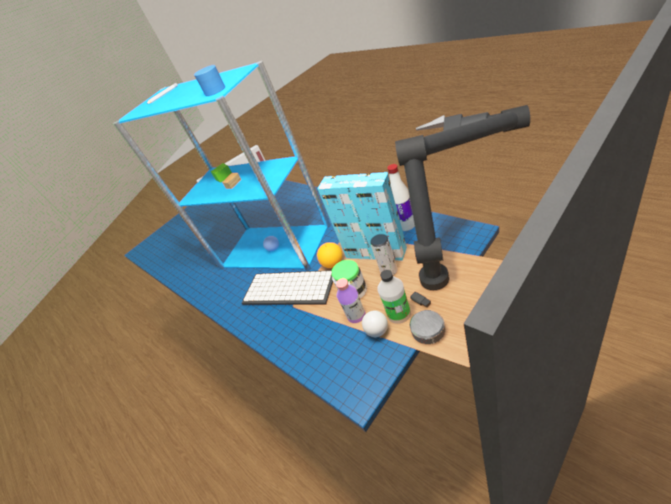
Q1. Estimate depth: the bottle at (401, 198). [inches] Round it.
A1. 46 inches

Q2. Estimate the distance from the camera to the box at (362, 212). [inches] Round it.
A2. 42 inches

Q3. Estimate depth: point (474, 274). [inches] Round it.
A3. 41 inches

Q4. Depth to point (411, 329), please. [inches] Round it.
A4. 37 inches

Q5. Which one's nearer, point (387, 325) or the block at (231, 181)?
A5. point (387, 325)

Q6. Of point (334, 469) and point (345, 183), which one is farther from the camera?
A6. point (334, 469)

